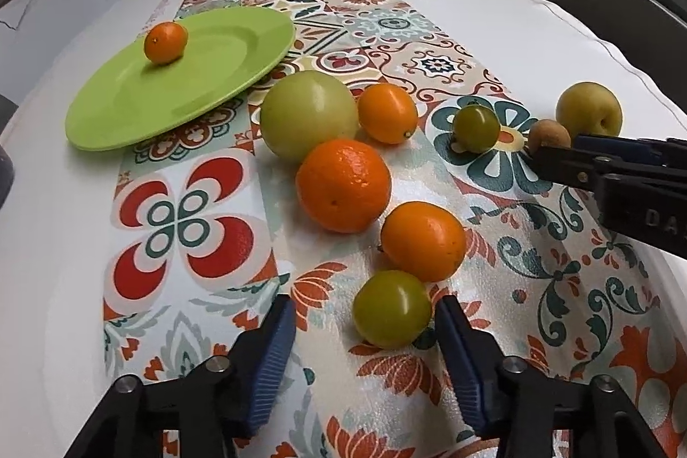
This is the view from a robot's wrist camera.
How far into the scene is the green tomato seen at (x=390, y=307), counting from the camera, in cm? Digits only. 10.9
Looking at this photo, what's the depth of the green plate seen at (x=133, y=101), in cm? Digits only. 21.0
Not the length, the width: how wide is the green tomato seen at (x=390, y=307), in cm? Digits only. 2.9
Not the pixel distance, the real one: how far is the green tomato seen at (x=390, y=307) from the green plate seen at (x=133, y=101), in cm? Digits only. 26.0
